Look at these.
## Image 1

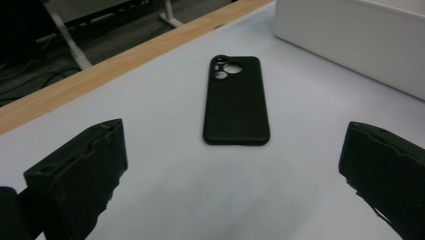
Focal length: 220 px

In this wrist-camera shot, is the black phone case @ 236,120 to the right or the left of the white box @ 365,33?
left
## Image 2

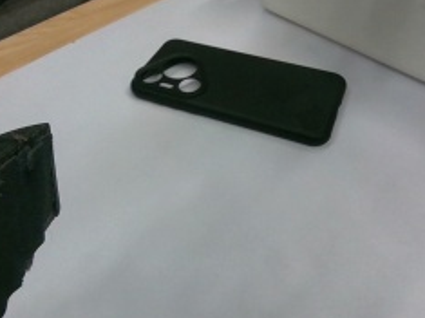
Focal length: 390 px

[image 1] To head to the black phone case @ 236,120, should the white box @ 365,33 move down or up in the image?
down
